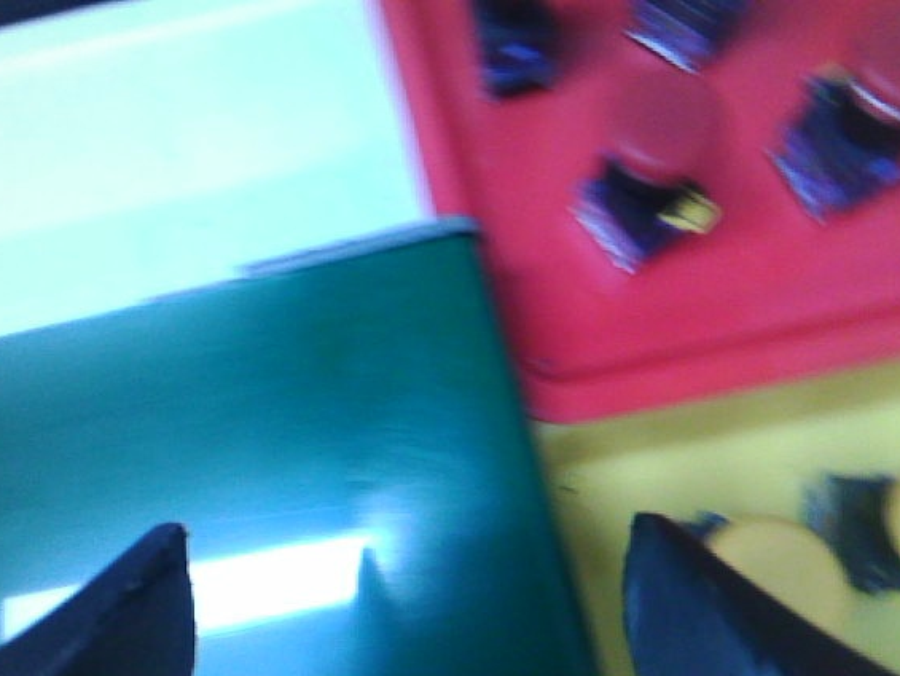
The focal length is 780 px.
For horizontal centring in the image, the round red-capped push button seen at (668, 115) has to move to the left.
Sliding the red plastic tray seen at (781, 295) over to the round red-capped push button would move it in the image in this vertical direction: up.
